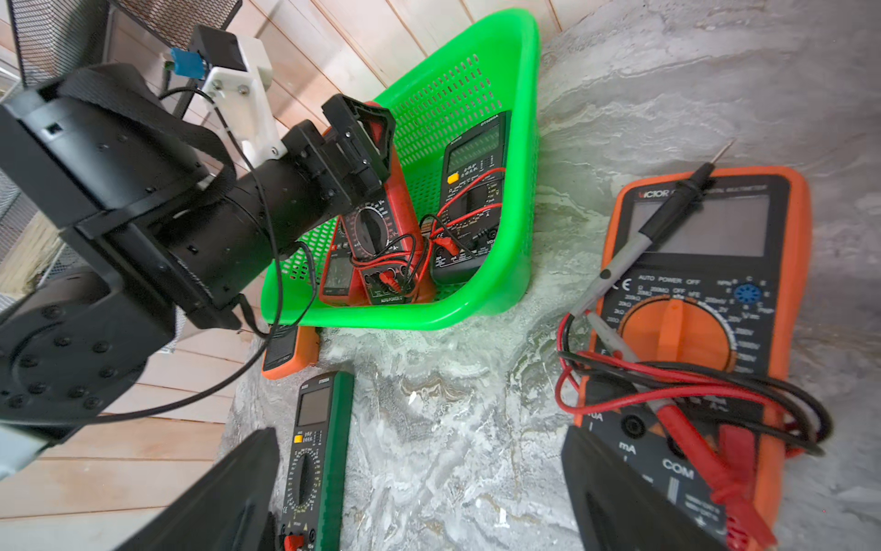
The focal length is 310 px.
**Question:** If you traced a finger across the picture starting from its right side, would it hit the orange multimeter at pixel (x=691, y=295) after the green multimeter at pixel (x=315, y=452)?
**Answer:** no

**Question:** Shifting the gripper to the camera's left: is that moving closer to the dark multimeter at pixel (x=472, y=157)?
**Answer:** no

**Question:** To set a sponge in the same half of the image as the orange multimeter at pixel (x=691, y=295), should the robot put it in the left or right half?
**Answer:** right

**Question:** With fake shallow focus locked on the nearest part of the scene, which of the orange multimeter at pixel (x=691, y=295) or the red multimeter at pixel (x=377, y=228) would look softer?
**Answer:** the red multimeter

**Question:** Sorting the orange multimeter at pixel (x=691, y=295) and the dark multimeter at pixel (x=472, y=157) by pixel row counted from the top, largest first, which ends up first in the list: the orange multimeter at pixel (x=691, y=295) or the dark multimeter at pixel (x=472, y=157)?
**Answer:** the orange multimeter

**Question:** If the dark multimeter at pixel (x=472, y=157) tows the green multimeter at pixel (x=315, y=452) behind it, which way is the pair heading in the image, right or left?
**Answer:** right

